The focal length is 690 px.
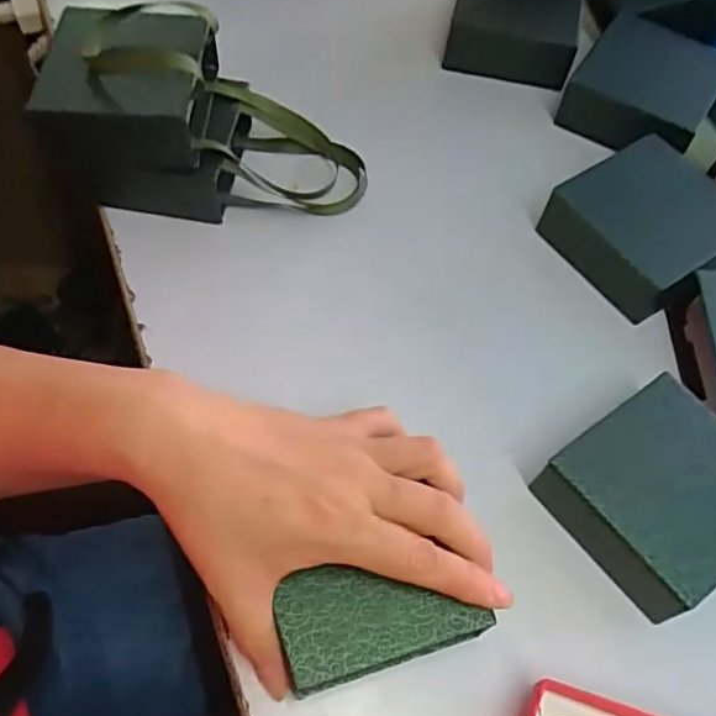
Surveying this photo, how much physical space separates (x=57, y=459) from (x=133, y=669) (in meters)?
0.215

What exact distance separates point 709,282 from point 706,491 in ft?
0.442

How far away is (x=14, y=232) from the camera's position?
1122mm

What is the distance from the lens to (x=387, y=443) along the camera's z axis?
31.4 cm

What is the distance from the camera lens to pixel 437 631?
290 mm

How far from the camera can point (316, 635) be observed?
285 millimetres

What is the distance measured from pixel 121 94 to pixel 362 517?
27.2 centimetres

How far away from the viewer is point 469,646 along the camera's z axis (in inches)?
12.60

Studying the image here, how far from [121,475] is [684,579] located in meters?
0.256

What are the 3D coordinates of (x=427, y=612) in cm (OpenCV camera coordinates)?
(3.0, 11.3, 29.3)

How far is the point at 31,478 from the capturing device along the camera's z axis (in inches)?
12.36

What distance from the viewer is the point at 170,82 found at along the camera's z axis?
0.389 metres

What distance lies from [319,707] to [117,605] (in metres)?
0.215

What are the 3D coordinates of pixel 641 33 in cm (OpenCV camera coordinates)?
(19.7, -22.2, 52.3)

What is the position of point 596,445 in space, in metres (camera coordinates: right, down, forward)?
(0.118, 0.045, 0.345)

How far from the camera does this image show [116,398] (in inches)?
11.60

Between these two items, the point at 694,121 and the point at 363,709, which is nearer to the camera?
the point at 363,709

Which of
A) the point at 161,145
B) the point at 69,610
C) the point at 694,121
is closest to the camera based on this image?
the point at 161,145

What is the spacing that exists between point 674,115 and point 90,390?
16.50 inches

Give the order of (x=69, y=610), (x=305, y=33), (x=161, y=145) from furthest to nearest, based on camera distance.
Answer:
(x=305, y=33)
(x=69, y=610)
(x=161, y=145)

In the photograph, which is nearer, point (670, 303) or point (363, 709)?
point (363, 709)

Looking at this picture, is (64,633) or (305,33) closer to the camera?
(64,633)

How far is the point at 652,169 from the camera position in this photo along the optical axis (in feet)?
1.500
